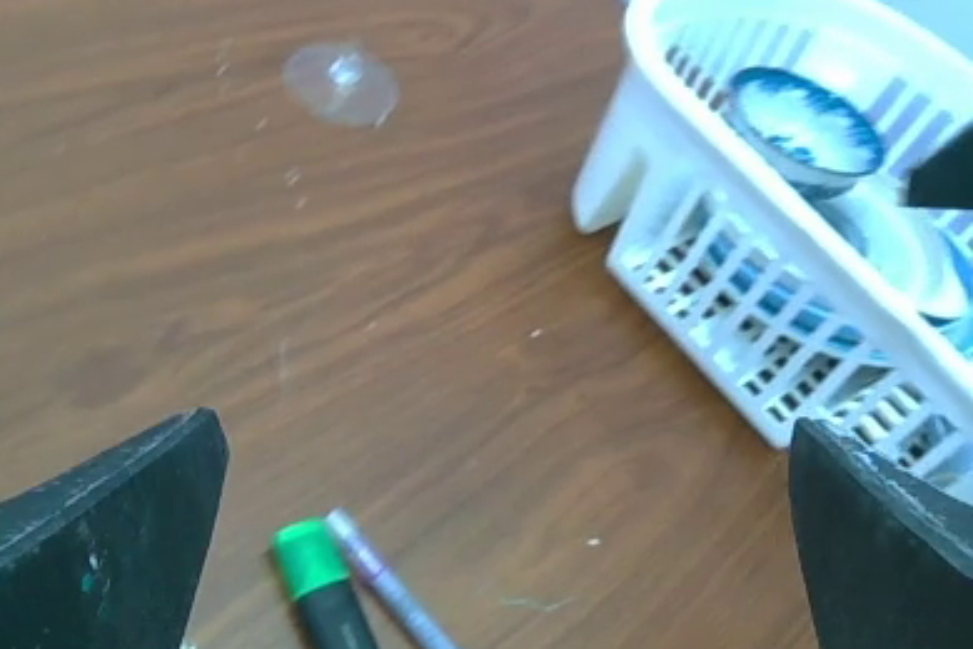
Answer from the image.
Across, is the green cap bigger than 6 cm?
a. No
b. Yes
a.

